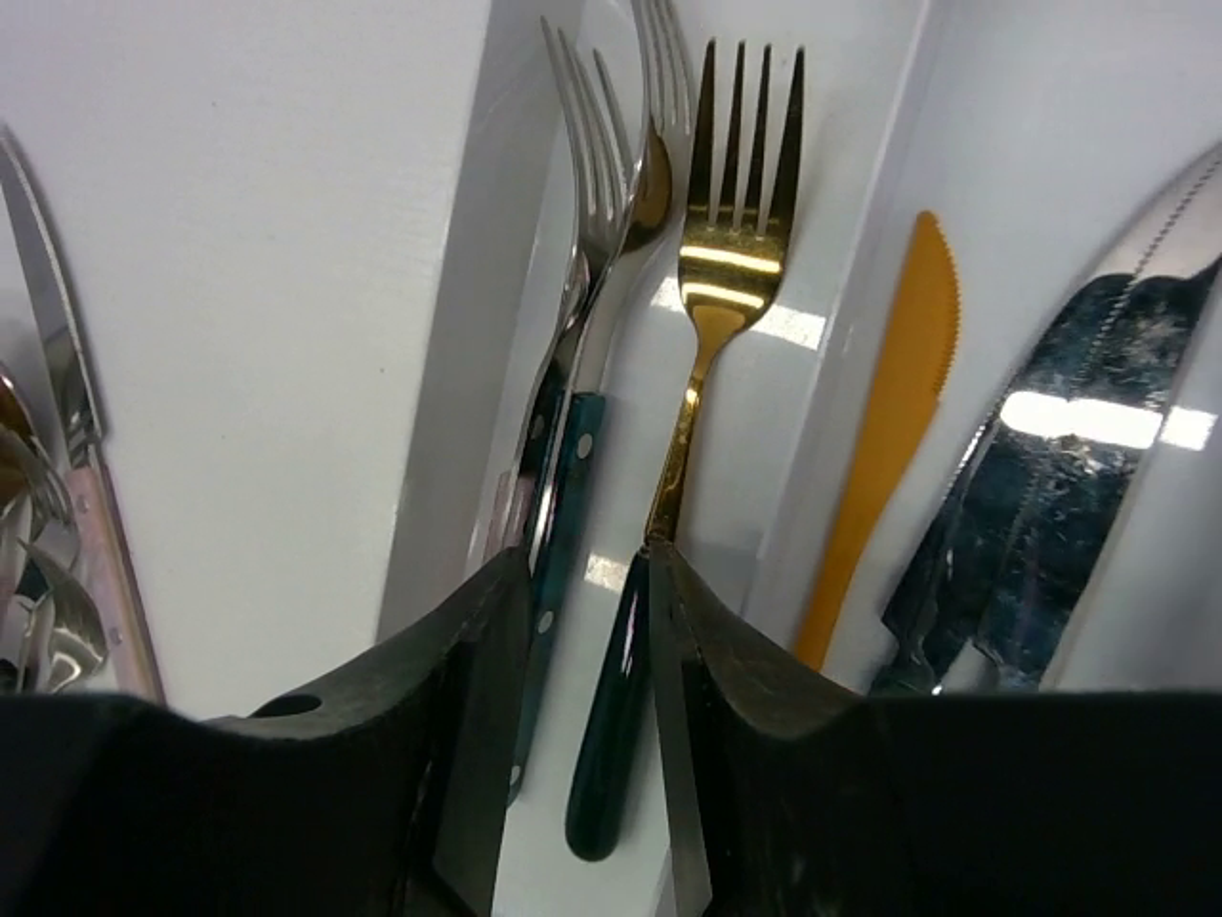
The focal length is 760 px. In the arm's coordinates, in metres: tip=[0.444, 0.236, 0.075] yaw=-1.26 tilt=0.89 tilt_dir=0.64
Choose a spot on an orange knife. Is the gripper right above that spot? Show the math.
Orange knife: pixel (923, 329)
Spot straight below the gripper: (648, 537)
Error right in the picture ≈ 0.062 m
Error up in the picture ≈ 0.045 m
Picture right, in the arm's axes = (cos(yaw), sin(yaw)) = (cos(-1.26), sin(-1.26)) = (0.306, -0.952)
Picture up, in the arm's axes = (-sin(yaw), cos(yaw)) = (0.952, 0.306)
Move = error right × picture right + error up × picture up = 0.062 × (0.306, -0.952) + 0.045 × (0.952, 0.306) = (0.062, -0.045) m
Goal = tip + move = (0.444, 0.236) + (0.062, -0.045) = (0.506, 0.191) m
Length of the move = √(0.062² + (-0.045)²) = 0.077 m
Lined up (within 0.02 m)? 0.077 ≥ 0.02, so no
